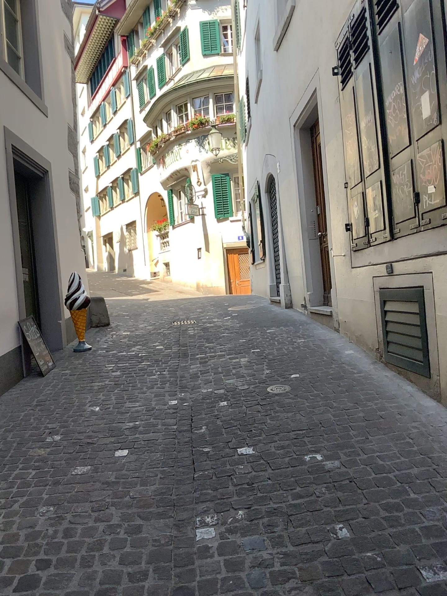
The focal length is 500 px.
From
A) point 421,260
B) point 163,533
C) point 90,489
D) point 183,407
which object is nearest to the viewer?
point 163,533

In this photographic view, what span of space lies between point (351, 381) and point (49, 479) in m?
2.34

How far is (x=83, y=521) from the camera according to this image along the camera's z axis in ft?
7.66

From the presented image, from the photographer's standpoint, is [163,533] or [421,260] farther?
[421,260]

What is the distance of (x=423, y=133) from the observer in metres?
3.18

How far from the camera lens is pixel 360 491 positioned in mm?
2373

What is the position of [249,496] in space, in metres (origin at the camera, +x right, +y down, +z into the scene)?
(0.12, 0.99, 2.46)

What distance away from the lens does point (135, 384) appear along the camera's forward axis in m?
4.41

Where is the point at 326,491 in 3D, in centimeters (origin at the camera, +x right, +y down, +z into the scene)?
(49, 94, 241)

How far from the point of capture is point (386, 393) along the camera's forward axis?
360 cm

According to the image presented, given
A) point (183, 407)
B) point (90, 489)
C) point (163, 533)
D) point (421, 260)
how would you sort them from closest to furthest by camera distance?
point (163, 533)
point (90, 489)
point (421, 260)
point (183, 407)

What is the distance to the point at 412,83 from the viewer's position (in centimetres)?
323

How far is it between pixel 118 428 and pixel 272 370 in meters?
1.60

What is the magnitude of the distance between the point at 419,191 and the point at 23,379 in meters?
3.77

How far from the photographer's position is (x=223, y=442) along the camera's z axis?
10.2ft

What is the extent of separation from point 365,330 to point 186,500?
2801mm

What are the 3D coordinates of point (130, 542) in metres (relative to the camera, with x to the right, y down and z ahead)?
(-0.41, 1.07, 2.16)

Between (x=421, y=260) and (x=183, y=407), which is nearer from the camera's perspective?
(x=421, y=260)

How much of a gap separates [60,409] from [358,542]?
2590mm

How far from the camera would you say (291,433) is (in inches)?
123

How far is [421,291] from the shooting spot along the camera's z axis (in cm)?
339

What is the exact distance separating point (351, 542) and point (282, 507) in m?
0.39

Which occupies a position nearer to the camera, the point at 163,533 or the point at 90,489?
the point at 163,533
